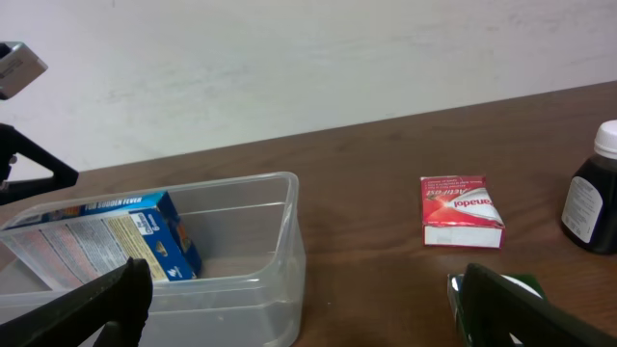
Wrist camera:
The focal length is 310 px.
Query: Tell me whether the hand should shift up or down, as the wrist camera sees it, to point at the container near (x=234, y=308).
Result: down
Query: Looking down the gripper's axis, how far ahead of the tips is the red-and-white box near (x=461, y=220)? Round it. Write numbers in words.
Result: eighteen centimetres
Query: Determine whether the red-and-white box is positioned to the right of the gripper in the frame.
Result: yes
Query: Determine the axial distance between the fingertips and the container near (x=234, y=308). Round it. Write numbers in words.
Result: eight centimetres
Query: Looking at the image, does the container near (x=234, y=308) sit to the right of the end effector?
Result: no
